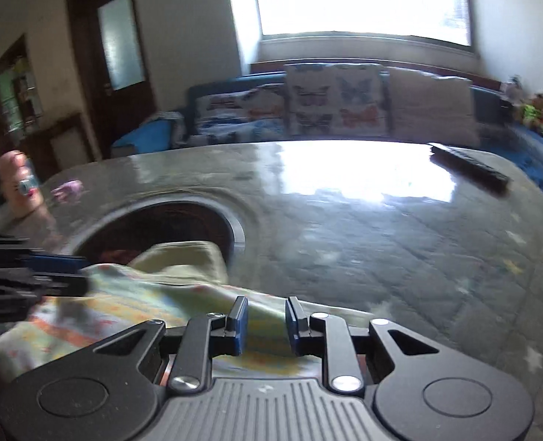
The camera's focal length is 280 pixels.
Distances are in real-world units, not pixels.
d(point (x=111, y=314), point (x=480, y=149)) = 1.8 metres
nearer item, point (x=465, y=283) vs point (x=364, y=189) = Point (x=465, y=283)
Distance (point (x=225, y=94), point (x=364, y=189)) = 1.6 metres
